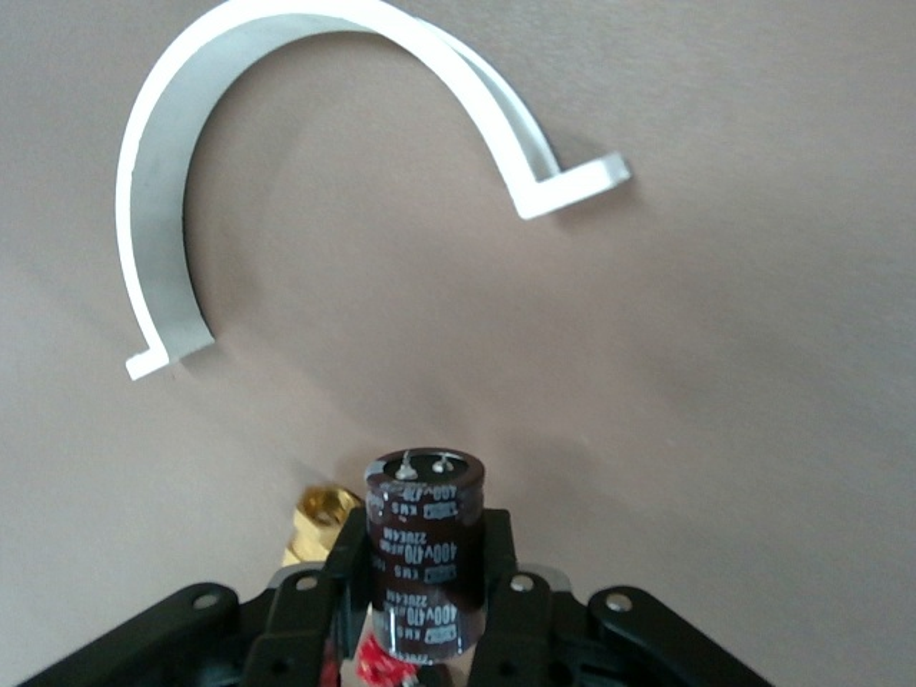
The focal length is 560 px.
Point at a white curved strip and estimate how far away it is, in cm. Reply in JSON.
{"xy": [169, 158], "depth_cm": 19.8}
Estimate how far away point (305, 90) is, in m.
0.184
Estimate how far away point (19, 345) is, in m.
0.279
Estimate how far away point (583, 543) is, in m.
0.202
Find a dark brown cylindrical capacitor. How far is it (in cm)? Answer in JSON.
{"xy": [425, 544], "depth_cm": 13.2}
